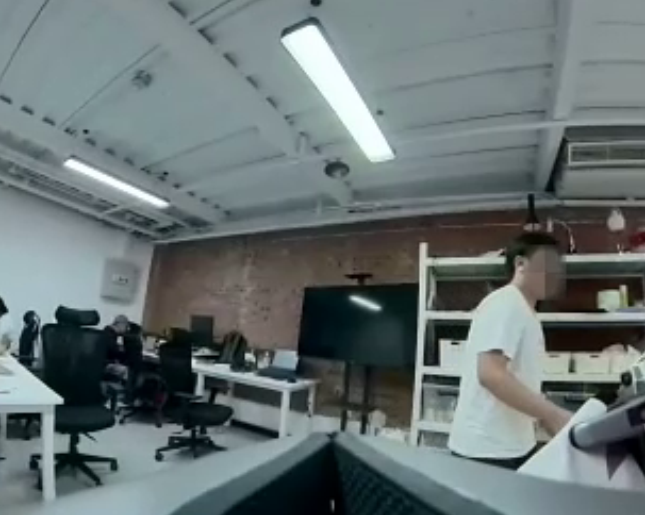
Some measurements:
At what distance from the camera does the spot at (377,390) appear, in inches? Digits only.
117.4
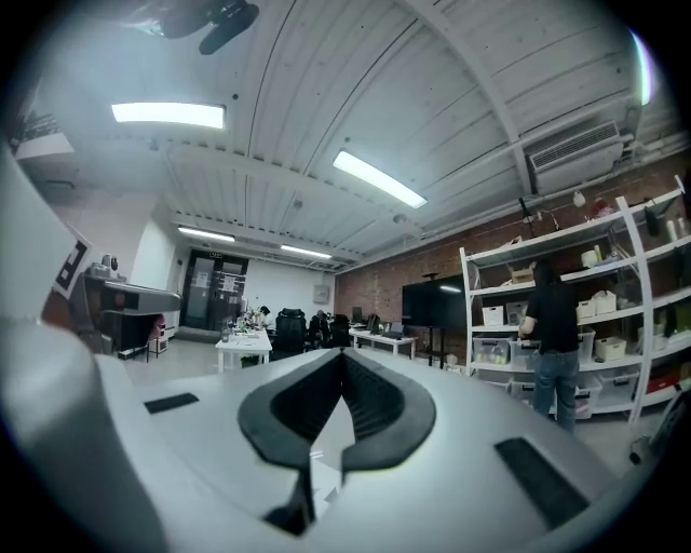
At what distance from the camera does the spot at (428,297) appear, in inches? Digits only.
94.5
